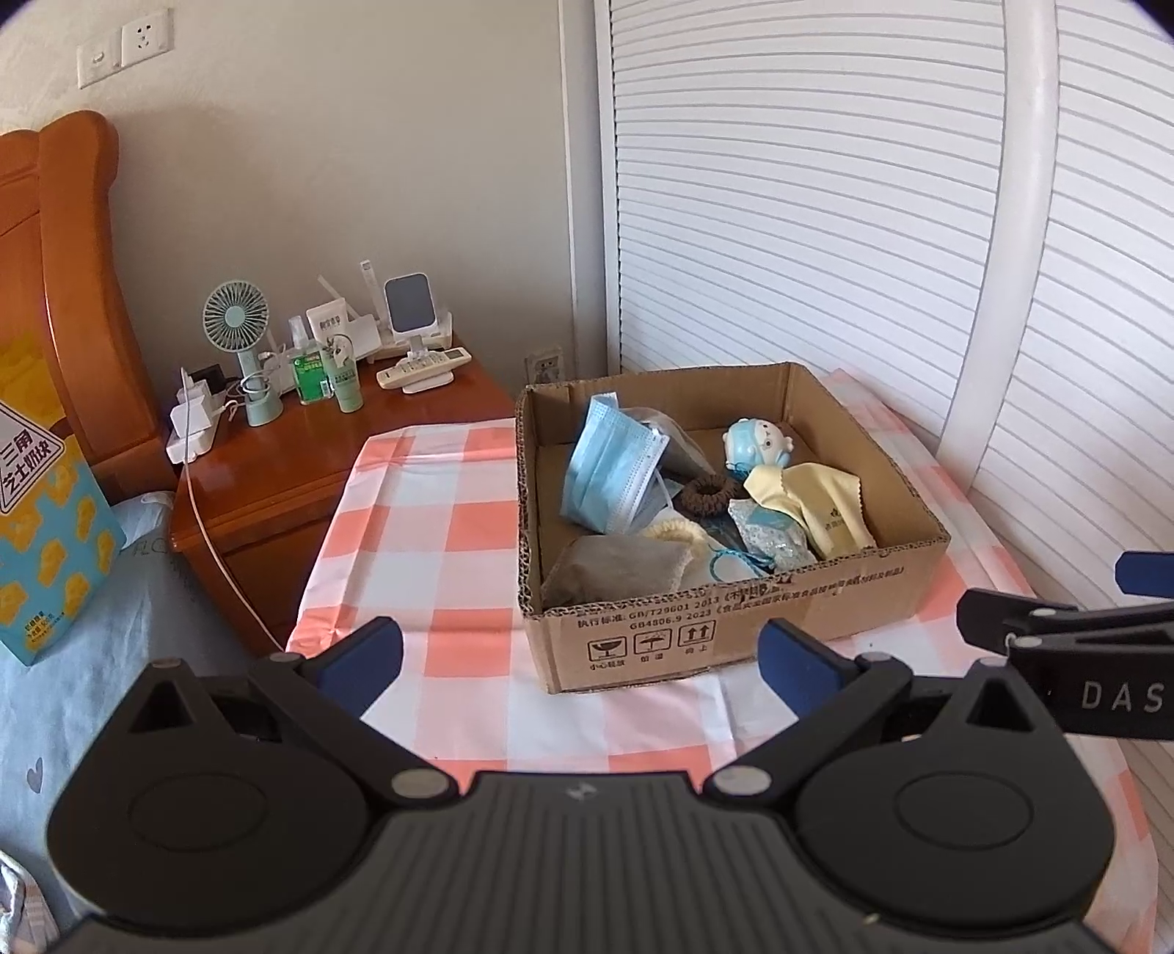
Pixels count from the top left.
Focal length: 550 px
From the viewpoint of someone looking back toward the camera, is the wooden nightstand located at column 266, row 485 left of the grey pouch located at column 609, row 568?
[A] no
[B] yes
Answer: [A] no
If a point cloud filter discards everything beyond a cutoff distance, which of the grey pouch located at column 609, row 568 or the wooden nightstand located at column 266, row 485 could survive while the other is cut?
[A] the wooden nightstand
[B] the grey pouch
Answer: [B] the grey pouch
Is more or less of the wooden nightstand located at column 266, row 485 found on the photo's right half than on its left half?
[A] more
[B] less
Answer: [B] less
